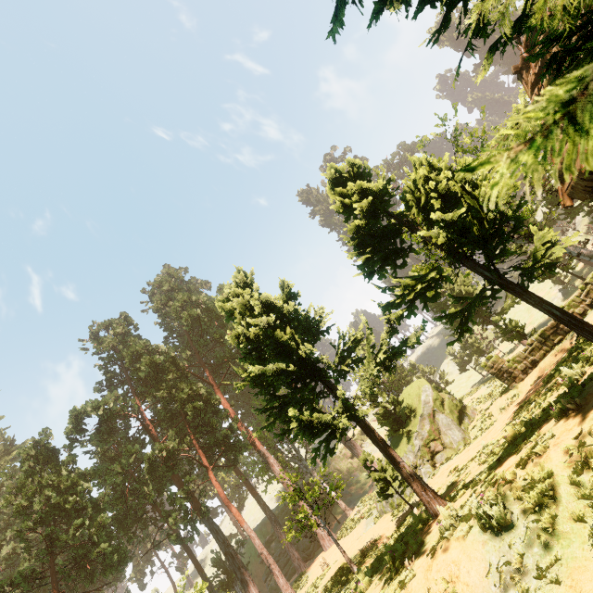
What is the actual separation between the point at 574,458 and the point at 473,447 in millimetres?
13636

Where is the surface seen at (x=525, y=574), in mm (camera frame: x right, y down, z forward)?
(3411, 4128, 4410)

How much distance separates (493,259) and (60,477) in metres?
31.6

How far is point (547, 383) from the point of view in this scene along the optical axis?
1298 centimetres

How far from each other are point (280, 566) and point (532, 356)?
4060 centimetres

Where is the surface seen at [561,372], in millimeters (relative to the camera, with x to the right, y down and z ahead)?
(10943, 3162, 12266)

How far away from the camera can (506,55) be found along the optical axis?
6938cm

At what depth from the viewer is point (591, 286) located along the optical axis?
1725cm

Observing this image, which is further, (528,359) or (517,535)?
(528,359)

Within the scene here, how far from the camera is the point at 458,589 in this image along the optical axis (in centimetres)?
496

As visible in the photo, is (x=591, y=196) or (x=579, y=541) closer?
(x=579, y=541)

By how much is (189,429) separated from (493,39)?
98634mm

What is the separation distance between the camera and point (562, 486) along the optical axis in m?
4.73

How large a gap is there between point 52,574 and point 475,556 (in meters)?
29.0

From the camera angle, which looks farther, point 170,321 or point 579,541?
point 170,321

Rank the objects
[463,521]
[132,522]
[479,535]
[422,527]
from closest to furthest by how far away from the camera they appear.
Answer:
1. [479,535]
2. [463,521]
3. [422,527]
4. [132,522]

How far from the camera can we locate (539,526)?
4.53m

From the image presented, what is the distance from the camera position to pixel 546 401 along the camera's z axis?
960cm

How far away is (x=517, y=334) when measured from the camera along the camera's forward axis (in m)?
22.4

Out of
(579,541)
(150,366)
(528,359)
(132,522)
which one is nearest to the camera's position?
(579,541)

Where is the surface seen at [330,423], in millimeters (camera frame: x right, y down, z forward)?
(989, 3726, 8672)

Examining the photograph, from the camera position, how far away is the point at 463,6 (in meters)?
1.95

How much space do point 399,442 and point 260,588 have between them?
112ft
